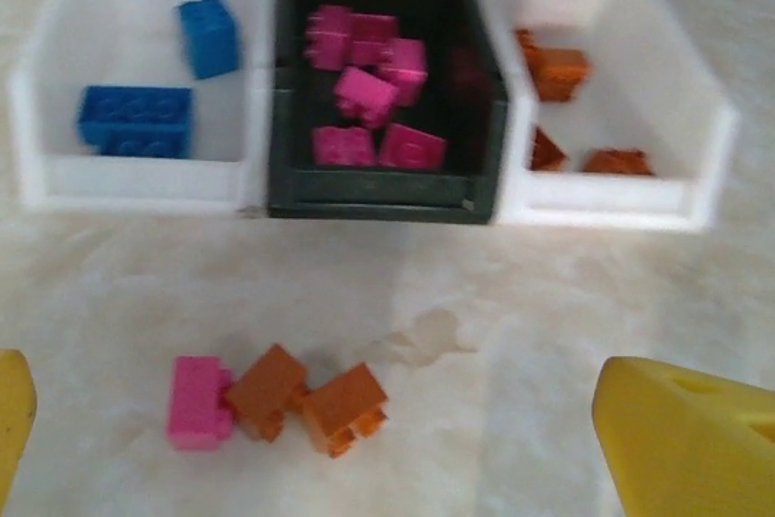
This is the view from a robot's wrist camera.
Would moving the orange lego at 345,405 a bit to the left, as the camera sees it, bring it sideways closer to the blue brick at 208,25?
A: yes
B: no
A
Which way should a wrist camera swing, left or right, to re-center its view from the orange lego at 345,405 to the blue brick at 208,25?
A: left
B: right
A
